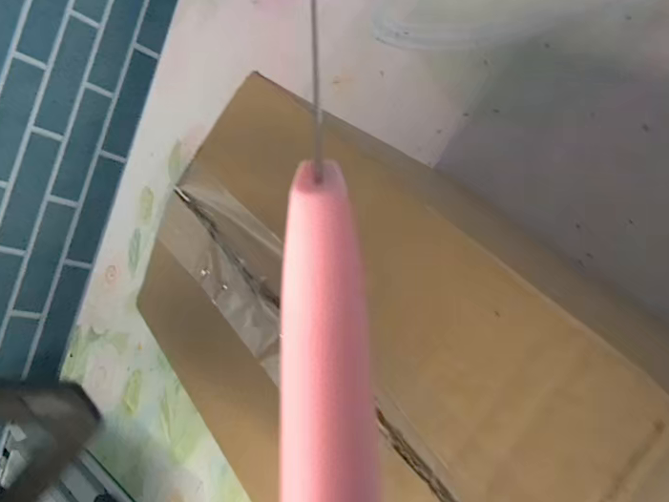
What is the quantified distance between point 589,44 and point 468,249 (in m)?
0.232

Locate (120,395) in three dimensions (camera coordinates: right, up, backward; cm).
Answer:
(-20.5, -12.8, -63.0)

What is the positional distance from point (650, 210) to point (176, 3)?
61.6cm

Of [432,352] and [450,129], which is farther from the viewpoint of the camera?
[450,129]

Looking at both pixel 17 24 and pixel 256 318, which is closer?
pixel 256 318

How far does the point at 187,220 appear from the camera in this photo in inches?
12.55

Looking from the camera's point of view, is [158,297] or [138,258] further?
[138,258]

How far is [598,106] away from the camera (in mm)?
373

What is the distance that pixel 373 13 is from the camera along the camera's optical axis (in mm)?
505

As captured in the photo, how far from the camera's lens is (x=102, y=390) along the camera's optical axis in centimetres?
65.2

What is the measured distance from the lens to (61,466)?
161 mm

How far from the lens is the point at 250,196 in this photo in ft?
0.966

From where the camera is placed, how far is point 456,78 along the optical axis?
1.449ft

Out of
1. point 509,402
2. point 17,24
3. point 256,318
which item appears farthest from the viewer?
point 17,24

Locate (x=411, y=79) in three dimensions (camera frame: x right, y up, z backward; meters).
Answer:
(0.057, 0.118, -0.467)

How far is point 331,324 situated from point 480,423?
0.132m

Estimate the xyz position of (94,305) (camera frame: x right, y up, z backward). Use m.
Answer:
(-0.257, -0.054, -0.695)

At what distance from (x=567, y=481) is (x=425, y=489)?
4.5 cm

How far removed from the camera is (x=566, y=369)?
0.189 m

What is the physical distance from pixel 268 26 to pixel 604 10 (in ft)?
1.020

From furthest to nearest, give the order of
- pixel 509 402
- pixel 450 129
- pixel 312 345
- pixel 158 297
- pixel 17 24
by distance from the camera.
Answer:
1. pixel 17 24
2. pixel 450 129
3. pixel 158 297
4. pixel 509 402
5. pixel 312 345

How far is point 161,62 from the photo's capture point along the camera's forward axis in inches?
27.61

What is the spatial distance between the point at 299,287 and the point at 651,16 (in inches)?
14.04
